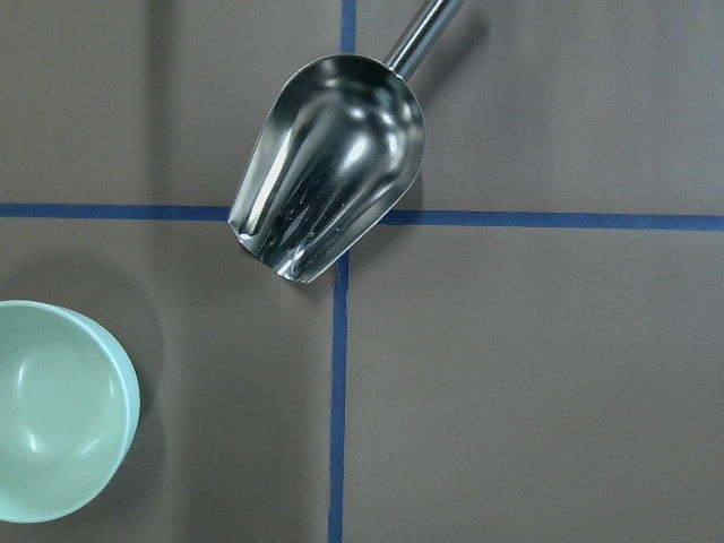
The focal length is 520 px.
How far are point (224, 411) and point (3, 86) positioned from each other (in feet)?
0.90

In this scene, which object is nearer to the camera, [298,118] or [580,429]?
[298,118]

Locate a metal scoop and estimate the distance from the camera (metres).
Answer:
(328, 215), 0.337 metres

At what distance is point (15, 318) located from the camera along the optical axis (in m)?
0.34

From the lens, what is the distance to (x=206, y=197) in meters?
0.36

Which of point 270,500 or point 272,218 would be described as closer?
point 272,218

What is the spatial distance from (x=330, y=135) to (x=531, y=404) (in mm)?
222

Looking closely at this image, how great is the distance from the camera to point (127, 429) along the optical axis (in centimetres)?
33.6

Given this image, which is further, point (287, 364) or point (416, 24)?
point (287, 364)

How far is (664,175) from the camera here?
13.60 inches

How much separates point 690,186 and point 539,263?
0.11m

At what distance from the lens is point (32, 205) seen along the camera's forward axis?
36.7cm

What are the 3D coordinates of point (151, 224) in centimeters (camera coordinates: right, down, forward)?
(-14.7, -3.1, 36.3)

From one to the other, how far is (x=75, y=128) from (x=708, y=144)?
0.43 m

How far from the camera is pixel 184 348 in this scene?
36.5cm

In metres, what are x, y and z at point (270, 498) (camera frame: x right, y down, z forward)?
(-0.065, 0.159, 0.365)

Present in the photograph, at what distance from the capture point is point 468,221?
0.35 metres

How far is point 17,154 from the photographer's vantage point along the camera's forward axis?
14.41 inches
